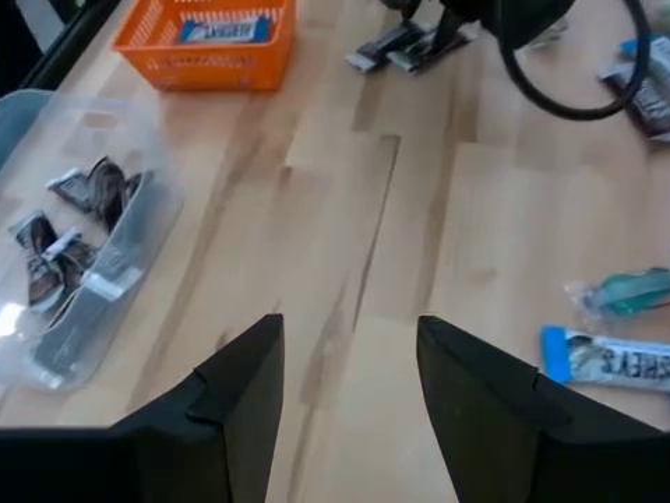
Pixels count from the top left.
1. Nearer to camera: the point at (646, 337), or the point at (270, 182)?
the point at (646, 337)
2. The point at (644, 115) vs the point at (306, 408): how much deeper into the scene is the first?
0.069 meters
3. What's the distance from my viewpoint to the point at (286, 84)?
0.412 meters
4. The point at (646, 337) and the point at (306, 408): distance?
0.203 meters
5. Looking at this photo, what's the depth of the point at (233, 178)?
0.366 meters
